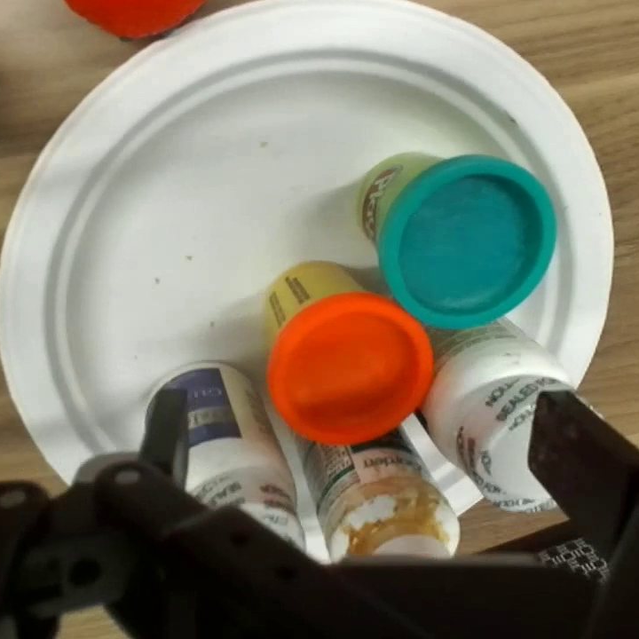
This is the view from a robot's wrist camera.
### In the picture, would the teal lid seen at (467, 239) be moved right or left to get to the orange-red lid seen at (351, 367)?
Left.

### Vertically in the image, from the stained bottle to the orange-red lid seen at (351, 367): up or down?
Up.

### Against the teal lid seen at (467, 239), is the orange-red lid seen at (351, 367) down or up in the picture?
Down.

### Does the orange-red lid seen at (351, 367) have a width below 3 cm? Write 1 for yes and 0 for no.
0

